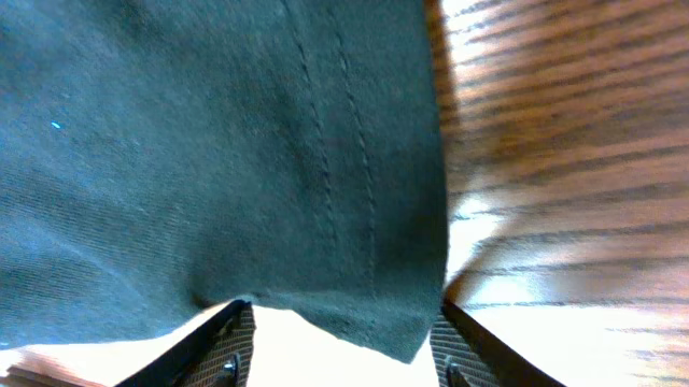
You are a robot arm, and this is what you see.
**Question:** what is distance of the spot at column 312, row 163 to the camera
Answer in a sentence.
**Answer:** The z-distance from the camera to the spot at column 312, row 163 is 2.9 inches.

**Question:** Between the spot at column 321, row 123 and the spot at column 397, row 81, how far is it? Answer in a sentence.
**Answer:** The Euclidean distance from the spot at column 397, row 81 to the spot at column 321, row 123 measures 0.7 inches.

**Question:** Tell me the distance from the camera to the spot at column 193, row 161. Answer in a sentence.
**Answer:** The z-distance from the camera to the spot at column 193, row 161 is 3.2 inches.

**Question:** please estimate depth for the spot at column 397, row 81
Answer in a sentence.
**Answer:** The camera is separated from the spot at column 397, row 81 by 2.5 inches.

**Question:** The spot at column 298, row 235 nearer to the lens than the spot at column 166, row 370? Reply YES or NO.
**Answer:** NO

